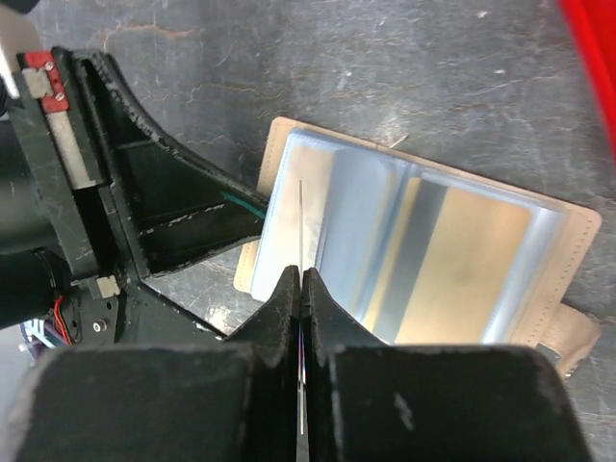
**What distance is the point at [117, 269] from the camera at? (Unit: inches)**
It's roughly 6.6 inches from the lens.

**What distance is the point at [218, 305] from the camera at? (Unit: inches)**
It's roughly 10.3 inches from the lens.

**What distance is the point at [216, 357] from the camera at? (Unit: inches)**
It's roughly 1.3 inches from the lens.

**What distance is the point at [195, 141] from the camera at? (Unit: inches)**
It's roughly 9.7 inches from the lens.

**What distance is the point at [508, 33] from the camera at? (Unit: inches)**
It's roughly 6.2 inches from the lens.

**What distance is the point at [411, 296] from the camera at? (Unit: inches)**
It's roughly 7.5 inches from the lens.

